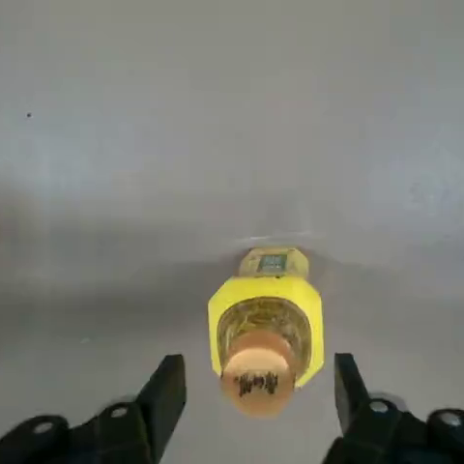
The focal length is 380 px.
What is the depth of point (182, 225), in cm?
35.2
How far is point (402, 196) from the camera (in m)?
0.349
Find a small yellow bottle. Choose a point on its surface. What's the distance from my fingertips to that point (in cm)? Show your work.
Where the fingertips would meet: pixel (262, 364), depth ≈ 15.6 cm
Small yellow bottle: pixel (265, 313), depth ≈ 17.6 cm
Ahead = object depth - fingertip depth = 17.6 - 15.6 = 2.0 cm
Right of the fingertips ≈ 0.0 cm
Down from the fingertips ≈ -1.7 cm
Total distance = √(ahead² + right² + down²) = √(2.0² + 0.0² + (-1.7)²) = 2.6 cm
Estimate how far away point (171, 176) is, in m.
0.348
